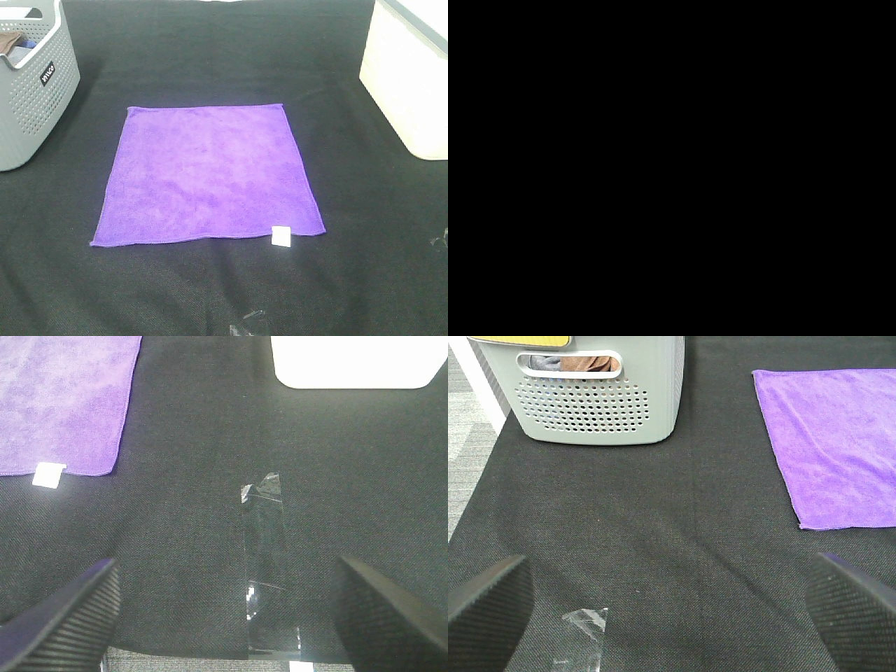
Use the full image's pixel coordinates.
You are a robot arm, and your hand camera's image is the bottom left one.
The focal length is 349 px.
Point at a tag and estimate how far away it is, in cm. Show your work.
Location: (48, 475)
Endpoints: (35, 472), (60, 476)
Size in pixels = sqrt((60 - 35)^2 + (476 - 472)^2) = 25 px
Actual size ≈ 2.8 cm
Depth = focal length * actual size / size in pixels = 349 * 2.8 / 25 = 39.1 cm
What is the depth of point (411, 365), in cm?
41.4
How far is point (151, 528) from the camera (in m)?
0.350
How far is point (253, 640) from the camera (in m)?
0.300
